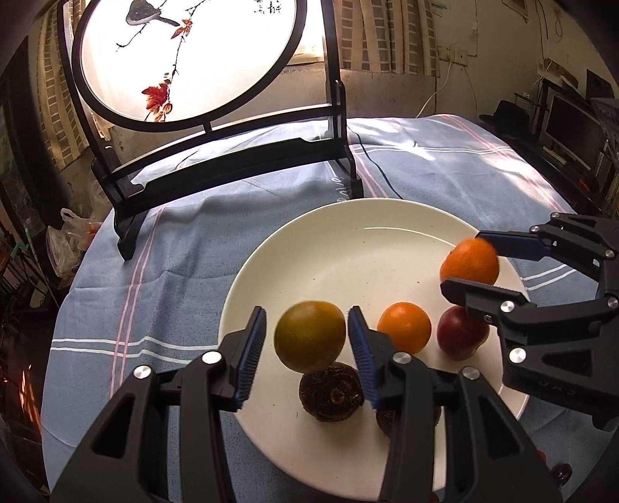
Prompt: The blue striped cloth or the yellow-green fruit, which one's closer?
Response: The yellow-green fruit is closer to the camera.

Prompt: How far away does the white plate sit from the point where this was shot? Use cm.
Response: Around 22.2 cm.

Prompt: What is the true 3D distance from the white plate near 370,254 to the blue striped cloth near 151,310? Use cm.
Response: They're about 22.2 cm apart.

Prompt: Is the yellow-green fruit small enough across to fit a 6 cm opening?
Response: Yes

